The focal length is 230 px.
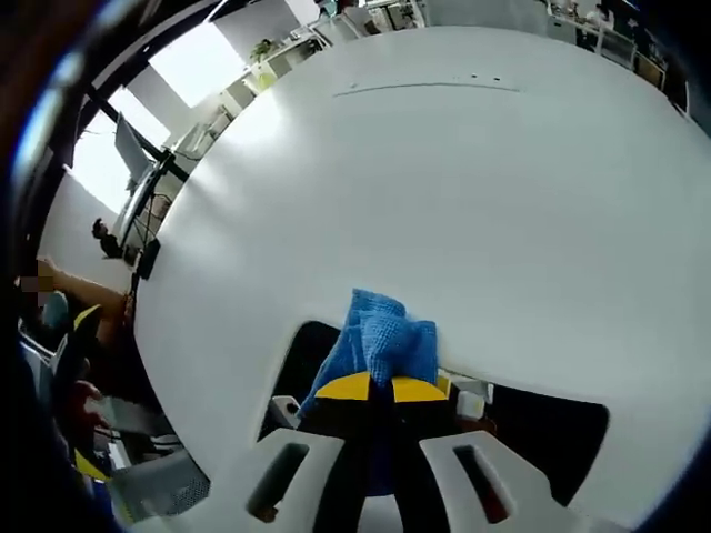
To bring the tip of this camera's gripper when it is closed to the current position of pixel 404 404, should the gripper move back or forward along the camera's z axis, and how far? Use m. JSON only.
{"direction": "back", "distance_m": 0.050}

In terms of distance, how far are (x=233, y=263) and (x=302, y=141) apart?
0.592 ft

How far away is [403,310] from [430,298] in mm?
22

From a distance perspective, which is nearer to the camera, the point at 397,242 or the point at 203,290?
the point at 397,242

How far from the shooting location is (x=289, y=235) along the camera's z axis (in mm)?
205

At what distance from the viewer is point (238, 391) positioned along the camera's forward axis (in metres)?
0.164

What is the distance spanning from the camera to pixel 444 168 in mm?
176

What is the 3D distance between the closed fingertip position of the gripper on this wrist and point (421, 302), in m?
0.045

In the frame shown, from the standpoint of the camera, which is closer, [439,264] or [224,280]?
[439,264]

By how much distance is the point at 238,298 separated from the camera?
0.202 m

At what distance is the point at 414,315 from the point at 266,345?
120 mm

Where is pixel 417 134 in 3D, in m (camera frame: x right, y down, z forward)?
(0.050, -0.136, 0.202)

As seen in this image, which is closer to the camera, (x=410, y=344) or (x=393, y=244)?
(x=410, y=344)

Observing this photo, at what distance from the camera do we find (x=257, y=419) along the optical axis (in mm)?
148

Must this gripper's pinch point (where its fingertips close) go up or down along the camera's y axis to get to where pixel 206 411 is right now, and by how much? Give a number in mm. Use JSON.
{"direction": "down", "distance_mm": 93}

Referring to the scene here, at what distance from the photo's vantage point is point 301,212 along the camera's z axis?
0.212 metres

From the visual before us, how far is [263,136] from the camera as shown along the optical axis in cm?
33.6

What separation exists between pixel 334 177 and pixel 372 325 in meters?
0.162

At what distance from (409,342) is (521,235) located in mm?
106

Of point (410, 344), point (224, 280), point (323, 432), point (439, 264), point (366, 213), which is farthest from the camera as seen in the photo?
point (224, 280)

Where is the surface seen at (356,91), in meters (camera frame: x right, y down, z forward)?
(-0.017, -0.283, 0.290)

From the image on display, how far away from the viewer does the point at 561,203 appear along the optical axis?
12.9cm

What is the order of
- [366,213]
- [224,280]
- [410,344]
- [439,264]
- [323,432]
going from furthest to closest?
1. [224,280]
2. [366,213]
3. [439,264]
4. [410,344]
5. [323,432]

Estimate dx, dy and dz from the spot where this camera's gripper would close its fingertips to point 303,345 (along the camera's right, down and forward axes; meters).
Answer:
(-0.056, -0.002, 0.029)

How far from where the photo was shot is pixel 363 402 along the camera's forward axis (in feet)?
0.254

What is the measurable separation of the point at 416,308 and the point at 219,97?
198.52 inches

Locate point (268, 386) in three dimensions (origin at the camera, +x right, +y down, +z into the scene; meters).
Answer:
(-0.077, 0.091, 0.155)
